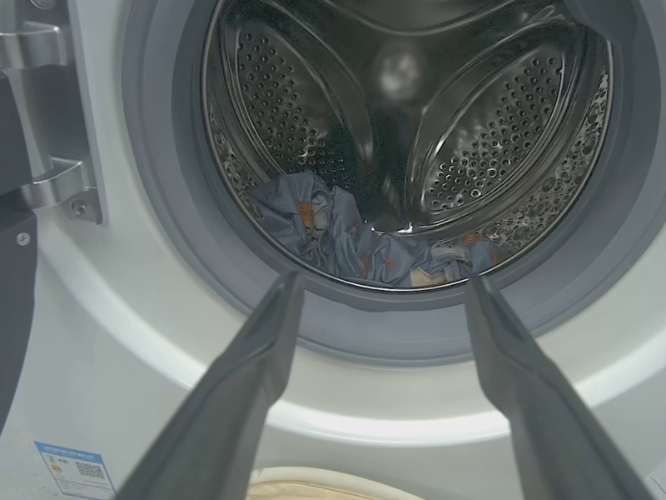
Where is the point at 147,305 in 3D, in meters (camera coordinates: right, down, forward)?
(-0.140, 0.042, 0.335)

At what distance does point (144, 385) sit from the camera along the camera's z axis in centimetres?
36.2

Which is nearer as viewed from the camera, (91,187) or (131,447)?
(91,187)

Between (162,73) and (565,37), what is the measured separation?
1.560 ft

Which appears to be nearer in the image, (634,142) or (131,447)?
(634,142)

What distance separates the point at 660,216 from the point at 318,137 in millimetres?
455

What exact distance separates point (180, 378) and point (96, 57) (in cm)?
24.2

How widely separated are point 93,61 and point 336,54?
365mm

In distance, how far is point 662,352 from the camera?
11.02 inches

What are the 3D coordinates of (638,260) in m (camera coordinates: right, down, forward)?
(0.213, 0.008, 0.256)

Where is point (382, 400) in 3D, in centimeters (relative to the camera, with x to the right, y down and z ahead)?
(4.5, 13.6, 36.9)

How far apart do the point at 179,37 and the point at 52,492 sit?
1.794 feet

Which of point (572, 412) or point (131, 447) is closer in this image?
point (572, 412)

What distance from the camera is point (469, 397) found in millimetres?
355

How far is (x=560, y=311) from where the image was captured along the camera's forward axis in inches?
11.21

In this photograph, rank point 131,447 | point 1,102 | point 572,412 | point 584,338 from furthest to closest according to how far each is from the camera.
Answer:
1. point 131,447
2. point 584,338
3. point 1,102
4. point 572,412

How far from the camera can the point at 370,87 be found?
21.52 inches

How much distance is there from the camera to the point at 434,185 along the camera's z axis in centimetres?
62.2

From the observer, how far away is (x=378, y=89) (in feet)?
1.791

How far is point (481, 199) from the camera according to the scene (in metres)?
0.617

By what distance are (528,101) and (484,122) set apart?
65mm

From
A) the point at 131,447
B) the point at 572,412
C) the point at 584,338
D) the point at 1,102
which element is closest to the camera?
the point at 572,412

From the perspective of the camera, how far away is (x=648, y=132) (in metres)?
0.212
